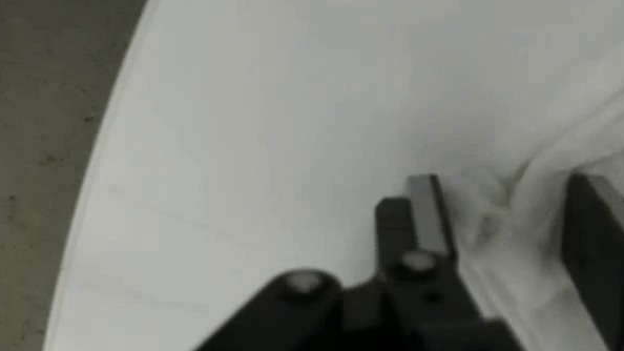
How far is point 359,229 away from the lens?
0.176 m

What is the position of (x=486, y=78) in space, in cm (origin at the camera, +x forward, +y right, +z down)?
(16.4, 3.8, -2.1)

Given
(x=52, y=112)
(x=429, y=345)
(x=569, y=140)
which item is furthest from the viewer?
(x=52, y=112)

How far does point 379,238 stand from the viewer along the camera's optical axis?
146mm

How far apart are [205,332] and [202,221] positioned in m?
0.028

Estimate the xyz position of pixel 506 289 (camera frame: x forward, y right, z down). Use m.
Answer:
(0.173, 0.044, 0.026)

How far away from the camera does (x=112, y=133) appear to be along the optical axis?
0.179m

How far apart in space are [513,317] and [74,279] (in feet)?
0.340

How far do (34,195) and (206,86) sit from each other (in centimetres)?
90.8

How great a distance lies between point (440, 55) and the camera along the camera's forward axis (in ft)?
0.537

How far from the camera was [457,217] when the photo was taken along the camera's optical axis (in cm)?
17.0

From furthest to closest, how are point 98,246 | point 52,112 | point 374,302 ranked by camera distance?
point 52,112
point 98,246
point 374,302

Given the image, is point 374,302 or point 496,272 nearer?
point 374,302

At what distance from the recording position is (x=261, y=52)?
16.9 centimetres

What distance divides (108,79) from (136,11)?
0.092 meters

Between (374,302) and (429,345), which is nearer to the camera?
(429,345)

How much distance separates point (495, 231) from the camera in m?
0.169

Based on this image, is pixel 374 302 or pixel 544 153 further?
pixel 544 153

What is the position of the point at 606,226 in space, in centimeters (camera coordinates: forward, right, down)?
(14.5, 5.7, 1.0)

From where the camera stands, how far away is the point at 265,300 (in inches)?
4.64

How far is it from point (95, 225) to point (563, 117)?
0.110m

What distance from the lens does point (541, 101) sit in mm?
163
